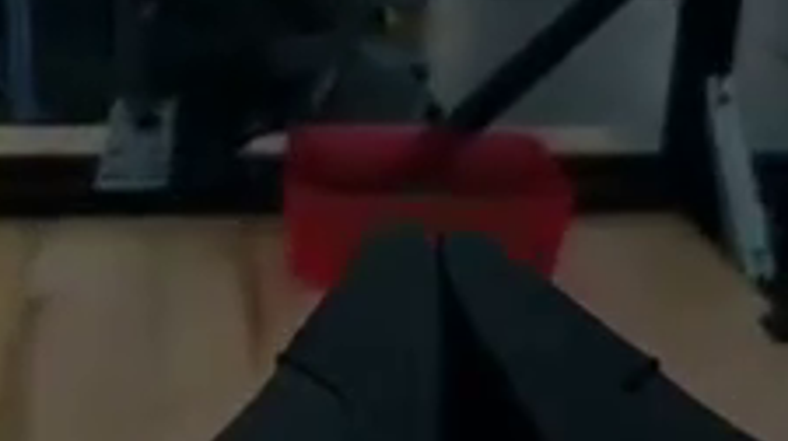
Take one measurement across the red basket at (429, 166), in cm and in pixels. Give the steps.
True size ≈ 18.1 cm
Edges: (285, 206), (572, 206)
Apparent size = 572 − 285 = 287 px
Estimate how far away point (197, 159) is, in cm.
84.2
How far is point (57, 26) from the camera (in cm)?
312.3
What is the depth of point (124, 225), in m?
0.798
